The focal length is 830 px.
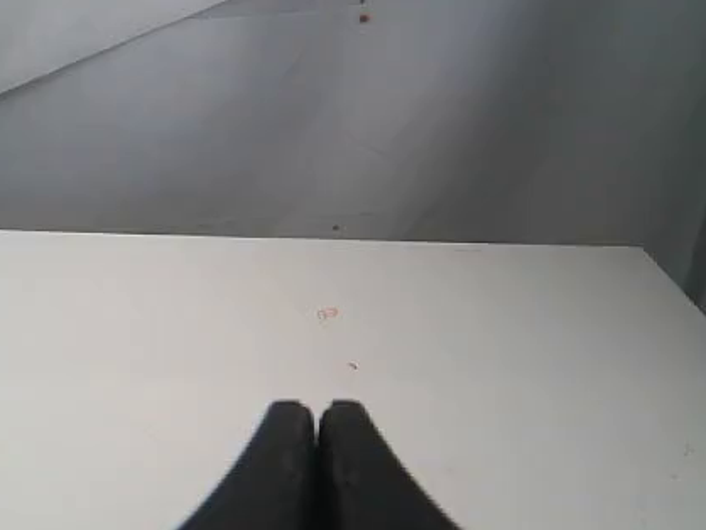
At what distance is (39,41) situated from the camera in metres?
0.712

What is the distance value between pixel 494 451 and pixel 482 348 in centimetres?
10.6

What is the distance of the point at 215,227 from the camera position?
2.694 feet

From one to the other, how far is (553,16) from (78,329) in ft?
1.555

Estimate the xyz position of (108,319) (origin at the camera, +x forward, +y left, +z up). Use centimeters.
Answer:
(54.0, 16.1, -3.6)

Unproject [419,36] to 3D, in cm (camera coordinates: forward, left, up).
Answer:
(72.8, -5.7, 19.8)

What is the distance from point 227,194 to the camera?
31.61 inches

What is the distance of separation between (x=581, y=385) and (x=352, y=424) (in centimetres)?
42.3

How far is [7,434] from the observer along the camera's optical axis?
425 millimetres

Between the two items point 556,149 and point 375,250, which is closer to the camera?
point 375,250

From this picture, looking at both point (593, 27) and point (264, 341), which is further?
point (593, 27)

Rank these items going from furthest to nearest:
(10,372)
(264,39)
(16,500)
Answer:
(264,39) > (10,372) > (16,500)

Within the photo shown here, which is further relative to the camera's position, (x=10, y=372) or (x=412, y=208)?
(x=412, y=208)

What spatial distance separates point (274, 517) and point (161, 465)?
13.75 inches

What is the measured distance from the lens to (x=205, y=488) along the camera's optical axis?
1.309 ft

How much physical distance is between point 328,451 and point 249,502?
16 mm

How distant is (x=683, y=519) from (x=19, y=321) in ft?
1.315

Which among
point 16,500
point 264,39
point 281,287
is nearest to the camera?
point 16,500

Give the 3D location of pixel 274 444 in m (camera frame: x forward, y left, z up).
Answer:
(0.099, 0.009, -0.022)

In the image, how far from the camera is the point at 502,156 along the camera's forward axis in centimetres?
79.1

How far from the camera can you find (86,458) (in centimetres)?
41.3

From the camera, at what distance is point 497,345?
54.2 centimetres

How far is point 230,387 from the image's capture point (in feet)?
1.566
